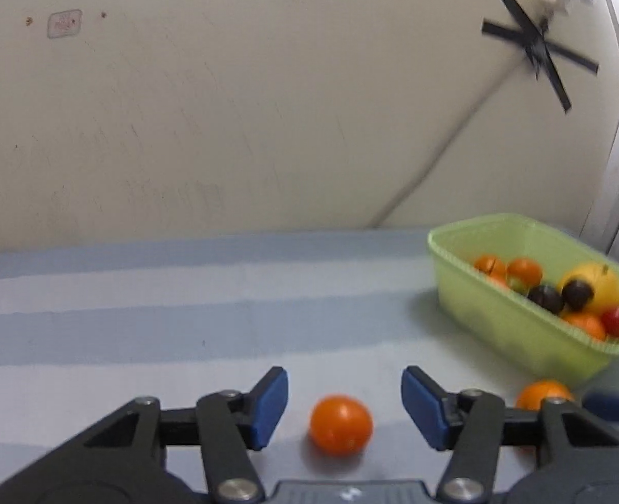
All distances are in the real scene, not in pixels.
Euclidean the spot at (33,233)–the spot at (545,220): 67.0 cm
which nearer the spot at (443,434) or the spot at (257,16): The spot at (443,434)
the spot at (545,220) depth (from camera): 50.7 cm
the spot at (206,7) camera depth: 27.3 cm
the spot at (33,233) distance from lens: 31.4 cm
